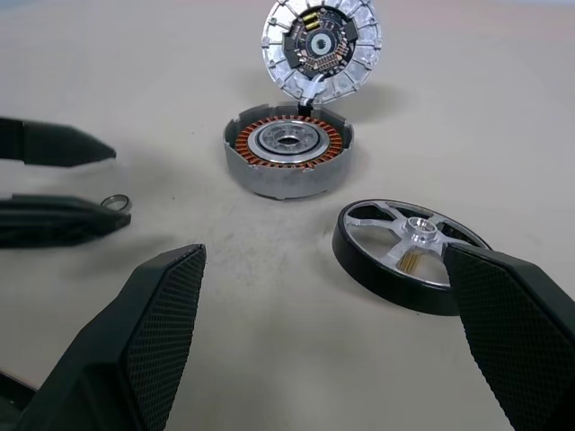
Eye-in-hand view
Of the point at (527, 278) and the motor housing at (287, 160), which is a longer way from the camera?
It would be the motor housing at (287, 160).
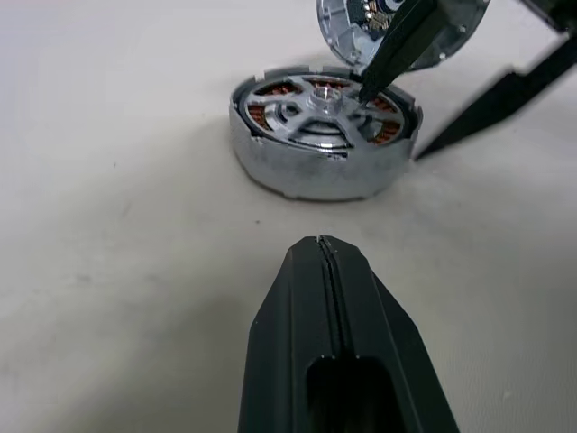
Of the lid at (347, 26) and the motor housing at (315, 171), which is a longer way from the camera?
It would be the lid.
